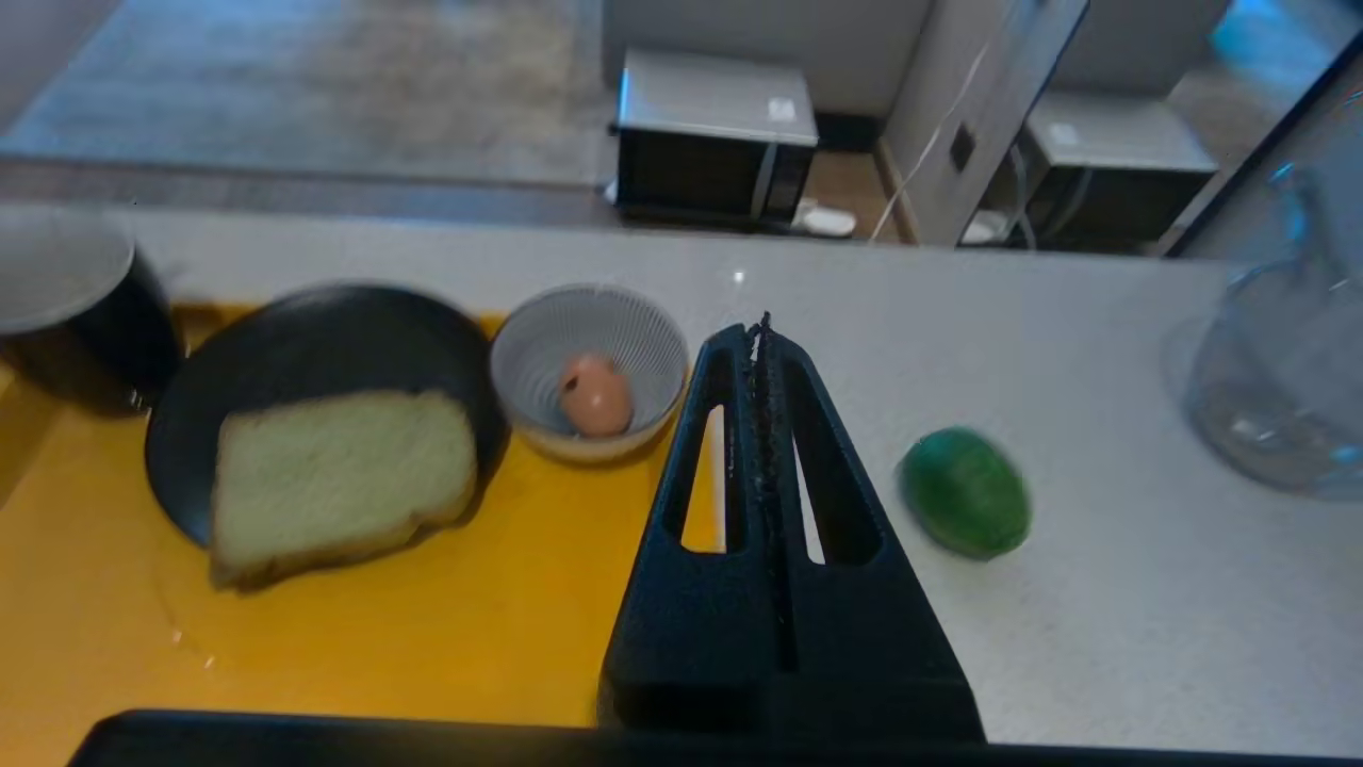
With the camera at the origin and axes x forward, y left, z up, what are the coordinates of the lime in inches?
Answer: (15.5, -6.1, -2.4)
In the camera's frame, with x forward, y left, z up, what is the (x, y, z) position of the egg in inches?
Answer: (15.8, 2.2, -0.3)
